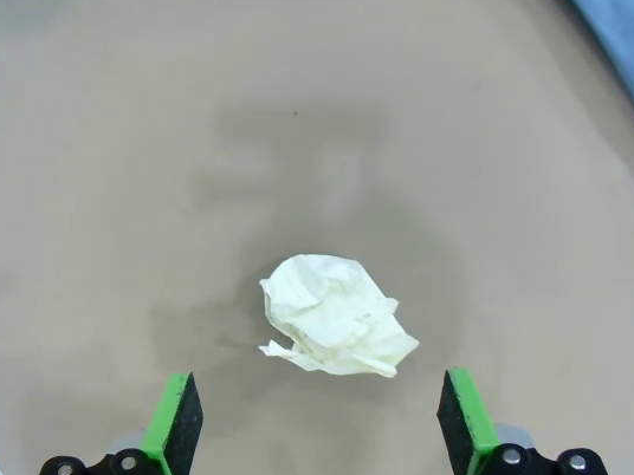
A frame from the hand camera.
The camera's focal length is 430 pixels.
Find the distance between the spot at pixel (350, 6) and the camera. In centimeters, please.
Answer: 19.5 cm, roughly.
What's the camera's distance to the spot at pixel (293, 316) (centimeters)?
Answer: 18.7 cm from the camera.
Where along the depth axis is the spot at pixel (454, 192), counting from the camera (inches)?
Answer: The camera is 8.0 in from the spot at pixel (454, 192).
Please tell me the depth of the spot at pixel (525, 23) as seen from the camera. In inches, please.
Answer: Depth: 7.8 in.
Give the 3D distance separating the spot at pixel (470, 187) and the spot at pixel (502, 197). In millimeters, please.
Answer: Around 19 mm.
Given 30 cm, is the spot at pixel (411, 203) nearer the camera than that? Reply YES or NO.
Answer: YES.
